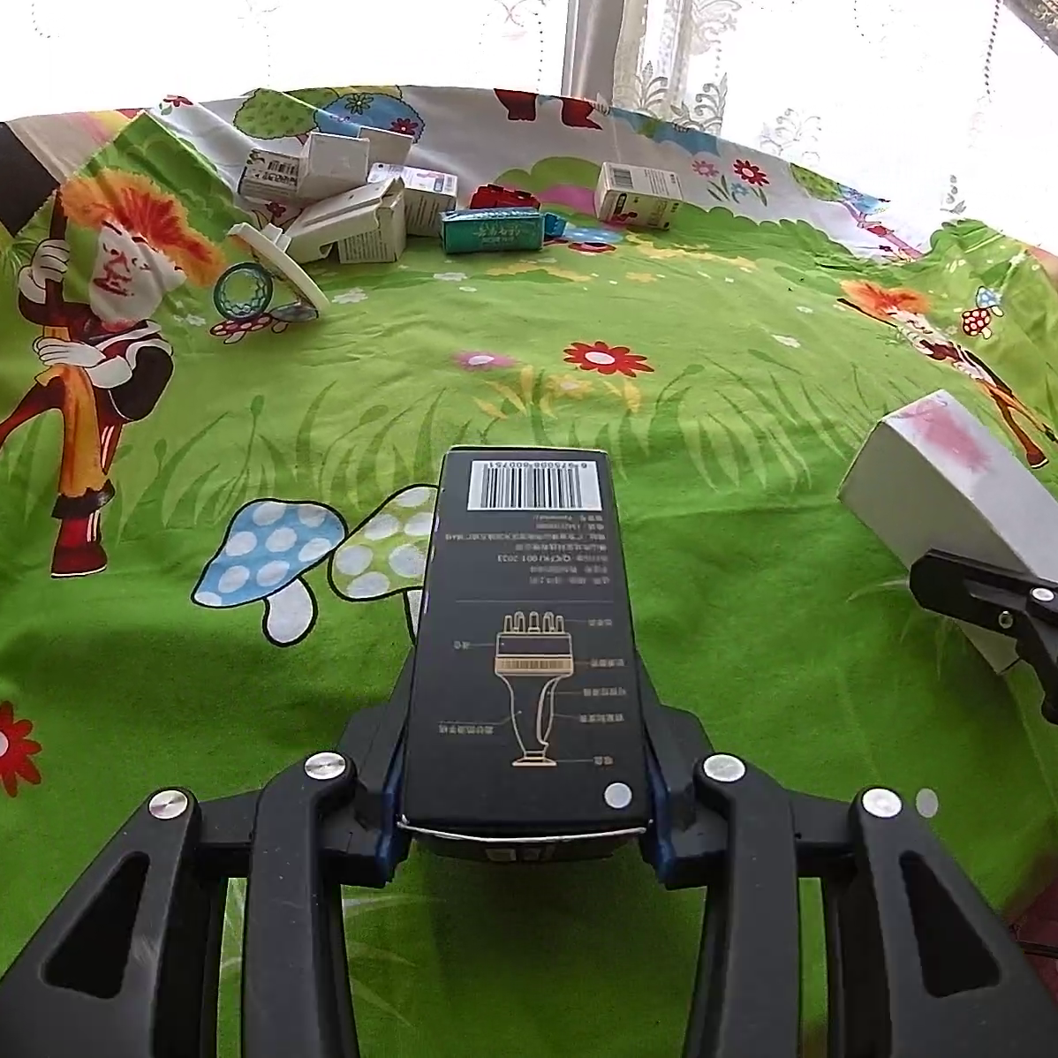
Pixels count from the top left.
**Tell me the width of the black box in the real world. I need it in meters. Digits only.**
0.037

**Using depth, how far is the barcode at (502, 486) from the black box at (522, 717), in meters? Digits only.**
0.051

